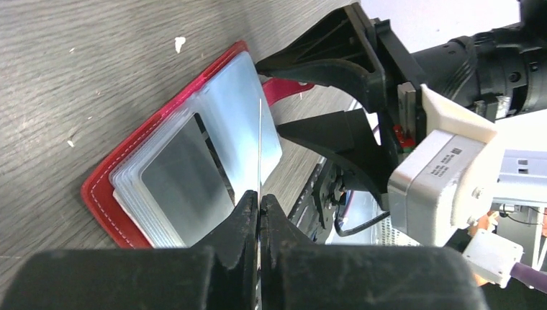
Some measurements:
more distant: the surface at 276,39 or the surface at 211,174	The surface at 276,39
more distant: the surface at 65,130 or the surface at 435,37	The surface at 435,37
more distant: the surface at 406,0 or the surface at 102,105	The surface at 406,0
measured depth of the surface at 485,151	12.6 cm
